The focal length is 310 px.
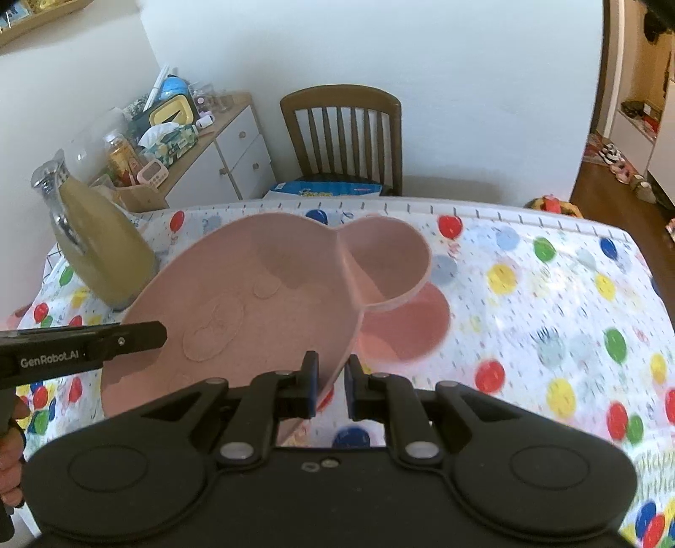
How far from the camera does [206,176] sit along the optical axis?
0.835 m

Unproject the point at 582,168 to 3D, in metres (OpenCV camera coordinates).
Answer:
(1.886, -0.889, 1.662)

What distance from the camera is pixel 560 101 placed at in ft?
2.437

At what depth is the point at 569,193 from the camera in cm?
102.5

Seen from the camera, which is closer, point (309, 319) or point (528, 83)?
point (309, 319)

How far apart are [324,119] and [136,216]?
74.0 cm

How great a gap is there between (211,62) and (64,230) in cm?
96.1

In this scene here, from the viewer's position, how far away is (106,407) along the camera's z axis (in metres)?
0.143

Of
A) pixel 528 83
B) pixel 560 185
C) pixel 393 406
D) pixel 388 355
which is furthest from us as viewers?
pixel 560 185

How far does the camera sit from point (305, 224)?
197 mm

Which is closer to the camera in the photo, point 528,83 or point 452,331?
point 452,331

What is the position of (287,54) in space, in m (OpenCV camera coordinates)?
(-0.151, -0.804, 0.861)

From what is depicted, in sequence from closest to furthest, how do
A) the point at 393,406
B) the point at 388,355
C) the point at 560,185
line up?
1. the point at 393,406
2. the point at 388,355
3. the point at 560,185

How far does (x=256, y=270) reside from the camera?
20.5 centimetres

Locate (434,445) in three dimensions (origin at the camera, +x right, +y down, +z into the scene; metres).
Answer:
(0.022, 0.033, 0.057)

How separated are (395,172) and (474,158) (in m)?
0.349

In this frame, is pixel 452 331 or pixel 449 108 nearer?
pixel 452 331

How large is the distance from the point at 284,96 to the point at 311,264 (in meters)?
1.075

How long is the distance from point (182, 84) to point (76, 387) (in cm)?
107.0

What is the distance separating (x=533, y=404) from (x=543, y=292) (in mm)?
161

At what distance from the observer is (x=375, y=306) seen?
0.524ft

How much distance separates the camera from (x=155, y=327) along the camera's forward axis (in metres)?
0.178

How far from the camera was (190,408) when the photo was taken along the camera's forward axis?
0.070 m
